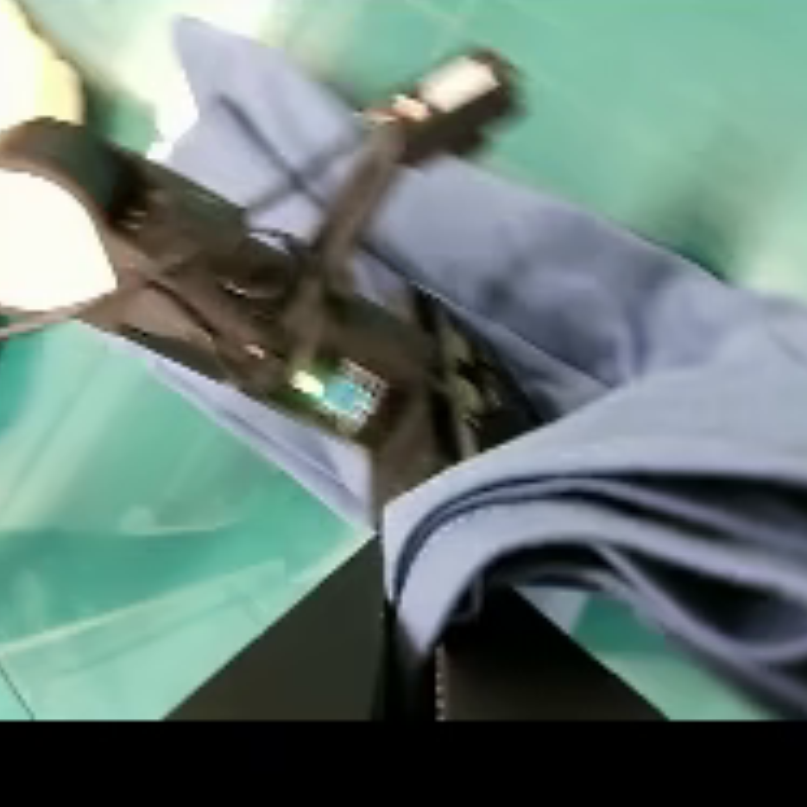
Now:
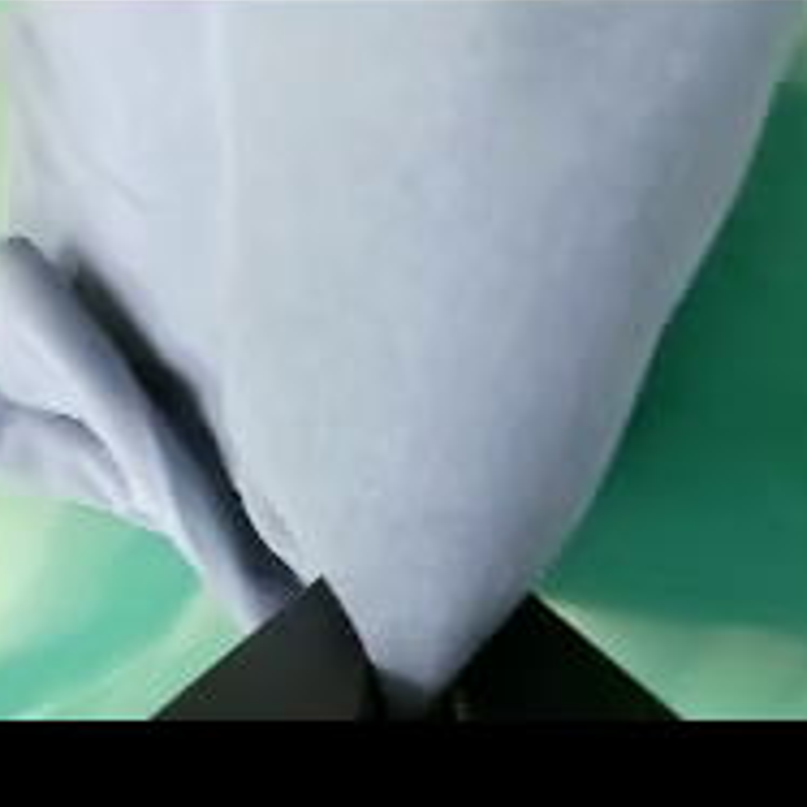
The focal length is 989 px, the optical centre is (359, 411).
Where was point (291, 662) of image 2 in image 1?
on the gripper
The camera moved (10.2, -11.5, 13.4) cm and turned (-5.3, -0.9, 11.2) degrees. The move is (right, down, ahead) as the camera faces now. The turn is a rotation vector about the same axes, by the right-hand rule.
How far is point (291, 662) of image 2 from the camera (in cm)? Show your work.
Match in image 1: it moves with the camera, so can't triangulate
Depth by eye: about 11.7 cm
